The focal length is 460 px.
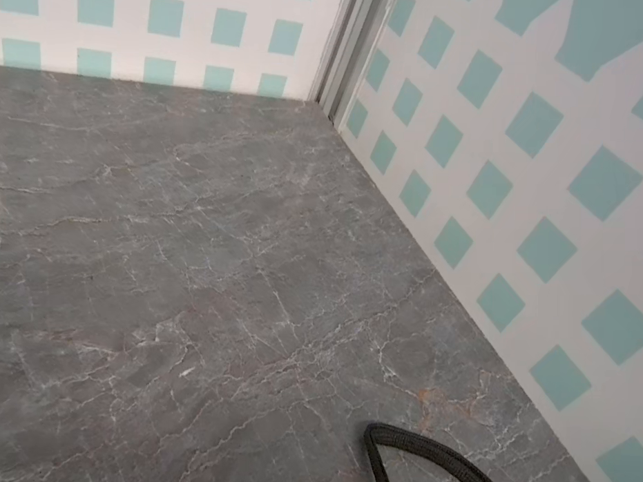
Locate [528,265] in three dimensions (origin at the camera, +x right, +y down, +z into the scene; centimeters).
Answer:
(13.5, 1.7, 34.4)

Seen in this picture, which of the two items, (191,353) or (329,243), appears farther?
(329,243)

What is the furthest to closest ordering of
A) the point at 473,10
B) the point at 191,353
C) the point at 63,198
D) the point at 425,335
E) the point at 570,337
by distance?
the point at 473,10, the point at 570,337, the point at 425,335, the point at 63,198, the point at 191,353

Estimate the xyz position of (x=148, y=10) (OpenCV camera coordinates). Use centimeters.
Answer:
(-15.6, -19.1, 40.8)

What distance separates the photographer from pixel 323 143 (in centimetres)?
44.0

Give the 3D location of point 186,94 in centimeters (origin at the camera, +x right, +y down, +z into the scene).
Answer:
(-12.5, -12.3, 41.6)

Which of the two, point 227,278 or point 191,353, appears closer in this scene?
point 191,353

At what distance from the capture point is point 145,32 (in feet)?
1.371

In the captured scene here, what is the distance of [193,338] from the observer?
0.227 meters

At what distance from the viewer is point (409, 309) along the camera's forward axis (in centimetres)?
31.1

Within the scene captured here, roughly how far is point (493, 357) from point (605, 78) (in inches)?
6.41

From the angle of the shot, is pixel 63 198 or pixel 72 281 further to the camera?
pixel 63 198

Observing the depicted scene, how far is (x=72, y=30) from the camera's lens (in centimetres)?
38.9

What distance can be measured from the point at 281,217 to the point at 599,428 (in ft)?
0.745

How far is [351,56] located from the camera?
497 millimetres

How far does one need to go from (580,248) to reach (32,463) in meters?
0.317

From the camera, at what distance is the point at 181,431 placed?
18.9 centimetres

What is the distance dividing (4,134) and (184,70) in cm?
20.6

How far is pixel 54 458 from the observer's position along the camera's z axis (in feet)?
0.524

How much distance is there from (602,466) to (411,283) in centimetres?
14.5

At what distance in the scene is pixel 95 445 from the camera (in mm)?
170

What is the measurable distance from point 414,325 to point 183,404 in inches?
6.19

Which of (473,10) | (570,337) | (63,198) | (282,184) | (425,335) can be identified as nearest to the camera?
(63,198)
